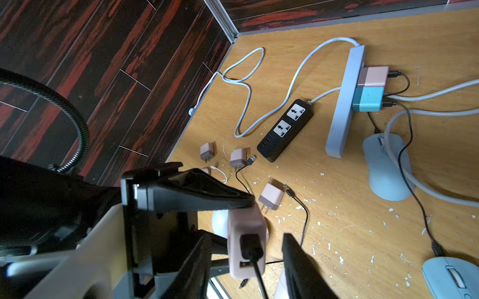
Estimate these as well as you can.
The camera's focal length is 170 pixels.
Operator: What's the camera depth reading for the blue mouse at column 388, row 186?
1: 0.105 meters
2: 0.168 meters
3: 0.269 meters
Robot: 3
Operator: What is the remaining forward travel for the fingers to reach the power strip at column 297, row 116?
1: 3.509 meters
2: 1.596 meters
3: 0.330 meters
4: 0.726 meters
Robot: 3
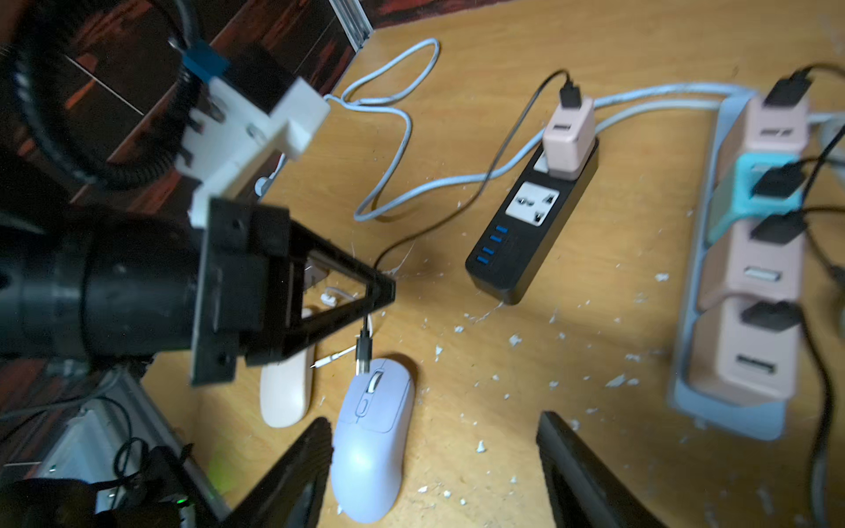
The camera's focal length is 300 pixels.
Operator: What's the camera depth reading for the wireless mouse at column 286, row 376?
1: 1.373 meters
2: 0.632 meters
3: 0.290 meters
Robot: 3
